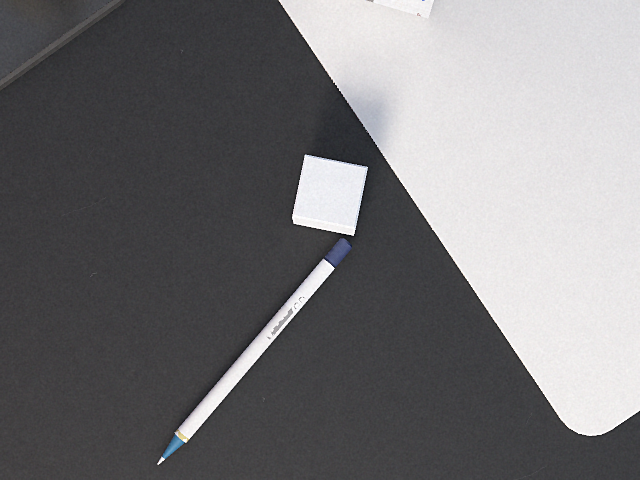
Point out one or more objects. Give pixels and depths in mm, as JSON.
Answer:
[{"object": "pen", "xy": [258, 346], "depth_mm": 498}]

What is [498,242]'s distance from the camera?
0.507 metres

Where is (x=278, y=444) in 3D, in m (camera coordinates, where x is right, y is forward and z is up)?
(-0.019, 0.501, -0.093)

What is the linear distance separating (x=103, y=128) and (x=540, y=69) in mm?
207

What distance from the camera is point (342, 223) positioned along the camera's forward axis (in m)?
0.482

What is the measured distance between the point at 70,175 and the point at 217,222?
72 mm

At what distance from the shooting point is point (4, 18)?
1.680ft

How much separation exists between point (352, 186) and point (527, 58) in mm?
109

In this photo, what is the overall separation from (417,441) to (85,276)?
0.560ft

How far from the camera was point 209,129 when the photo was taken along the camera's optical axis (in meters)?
0.515

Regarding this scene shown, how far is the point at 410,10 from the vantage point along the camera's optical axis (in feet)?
1.684

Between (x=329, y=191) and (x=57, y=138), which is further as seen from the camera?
(x=57, y=138)

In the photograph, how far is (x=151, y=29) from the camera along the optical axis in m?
0.520

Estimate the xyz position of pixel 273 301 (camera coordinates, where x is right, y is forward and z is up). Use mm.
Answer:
(-21, 507, -28)

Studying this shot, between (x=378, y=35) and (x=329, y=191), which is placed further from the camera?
(x=378, y=35)

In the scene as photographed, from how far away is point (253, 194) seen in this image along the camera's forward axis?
1.680 feet

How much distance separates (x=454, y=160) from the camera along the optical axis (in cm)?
51.1
